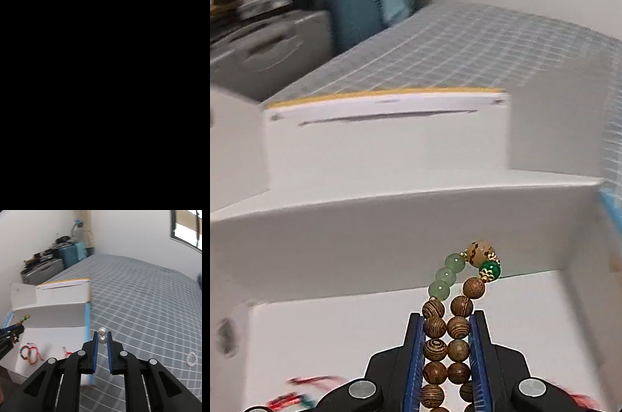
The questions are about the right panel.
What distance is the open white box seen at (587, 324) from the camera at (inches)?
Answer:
11
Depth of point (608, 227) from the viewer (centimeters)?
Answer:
25
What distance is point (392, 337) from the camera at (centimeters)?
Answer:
29
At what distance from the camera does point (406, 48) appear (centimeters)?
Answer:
85
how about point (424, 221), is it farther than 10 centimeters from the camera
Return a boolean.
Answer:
True
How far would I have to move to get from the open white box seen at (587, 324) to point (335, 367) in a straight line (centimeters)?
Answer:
24
